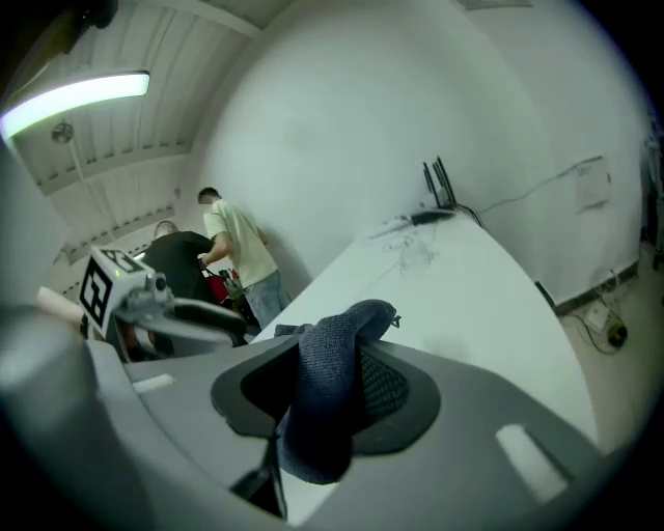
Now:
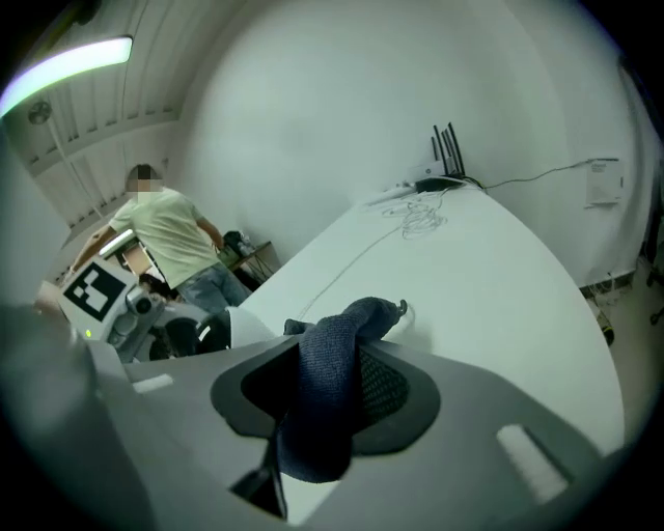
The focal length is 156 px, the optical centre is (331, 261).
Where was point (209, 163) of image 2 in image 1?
[220, 197]
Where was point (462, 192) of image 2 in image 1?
[453, 223]
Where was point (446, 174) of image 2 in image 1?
[438, 207]
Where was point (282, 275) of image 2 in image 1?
[293, 307]
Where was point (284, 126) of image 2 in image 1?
[290, 166]
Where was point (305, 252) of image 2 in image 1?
[313, 286]
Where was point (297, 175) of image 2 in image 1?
[303, 212]
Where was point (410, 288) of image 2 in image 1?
[403, 318]
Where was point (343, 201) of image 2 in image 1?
[347, 235]
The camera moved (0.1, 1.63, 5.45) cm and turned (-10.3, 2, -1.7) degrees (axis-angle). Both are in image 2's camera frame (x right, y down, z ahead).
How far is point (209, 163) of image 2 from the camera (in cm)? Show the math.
In image 1: (220, 197)
Lens distortion: too large to triangulate
Depth by eye ≈ 126.0 cm
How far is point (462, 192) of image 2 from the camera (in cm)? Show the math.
In image 1: (453, 223)
Lens distortion: too large to triangulate
Depth by eye ≈ 38.3 cm
